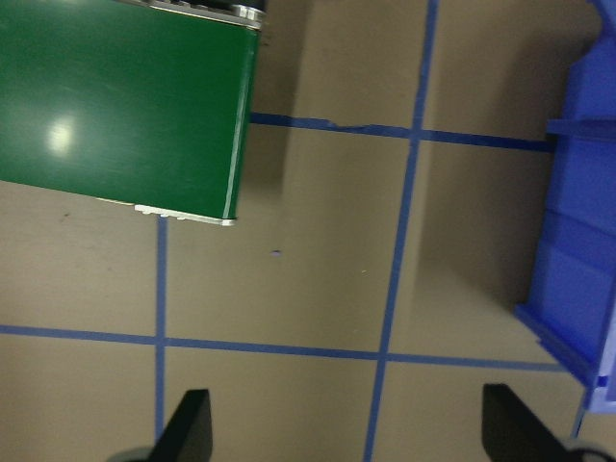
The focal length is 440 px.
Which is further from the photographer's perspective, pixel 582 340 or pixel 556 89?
pixel 556 89

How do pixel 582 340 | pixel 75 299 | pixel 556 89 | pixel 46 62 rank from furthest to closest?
1. pixel 75 299
2. pixel 556 89
3. pixel 582 340
4. pixel 46 62

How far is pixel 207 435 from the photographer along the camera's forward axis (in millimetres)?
141

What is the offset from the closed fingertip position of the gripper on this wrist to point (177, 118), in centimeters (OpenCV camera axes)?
(-12.0, -14.7, 19.5)

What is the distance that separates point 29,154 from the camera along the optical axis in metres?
0.358

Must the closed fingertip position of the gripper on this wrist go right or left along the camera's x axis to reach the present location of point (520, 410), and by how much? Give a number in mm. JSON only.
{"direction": "right", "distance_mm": 47}

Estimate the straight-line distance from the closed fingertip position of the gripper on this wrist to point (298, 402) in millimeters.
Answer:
369

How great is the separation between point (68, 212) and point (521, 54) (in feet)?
1.507

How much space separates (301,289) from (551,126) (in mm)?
290

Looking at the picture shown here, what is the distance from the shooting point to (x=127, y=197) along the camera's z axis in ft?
1.212

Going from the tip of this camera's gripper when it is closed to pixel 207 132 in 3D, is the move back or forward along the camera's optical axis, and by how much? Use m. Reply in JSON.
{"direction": "forward", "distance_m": 0.198}

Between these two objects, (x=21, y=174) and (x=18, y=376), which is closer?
(x=21, y=174)

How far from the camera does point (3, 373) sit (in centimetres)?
48.2

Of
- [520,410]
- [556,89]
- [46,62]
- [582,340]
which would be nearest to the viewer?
[520,410]

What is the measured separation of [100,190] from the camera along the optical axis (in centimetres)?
36.7

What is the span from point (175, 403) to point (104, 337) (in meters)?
0.108

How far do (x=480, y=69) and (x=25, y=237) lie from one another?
473mm

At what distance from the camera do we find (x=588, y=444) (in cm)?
52.7

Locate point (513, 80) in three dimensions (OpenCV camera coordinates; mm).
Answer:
(188, -139, 418)

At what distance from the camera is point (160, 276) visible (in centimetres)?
45.8

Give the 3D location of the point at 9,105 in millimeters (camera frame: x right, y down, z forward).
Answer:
(-240, -97, 348)

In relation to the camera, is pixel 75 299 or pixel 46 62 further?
pixel 75 299

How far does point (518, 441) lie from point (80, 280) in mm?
448

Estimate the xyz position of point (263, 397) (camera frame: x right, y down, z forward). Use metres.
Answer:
(-0.057, 0.189, 0.498)

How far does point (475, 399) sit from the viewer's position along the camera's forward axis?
50.7 cm

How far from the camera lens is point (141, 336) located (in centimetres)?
47.5

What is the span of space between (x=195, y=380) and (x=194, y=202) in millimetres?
226
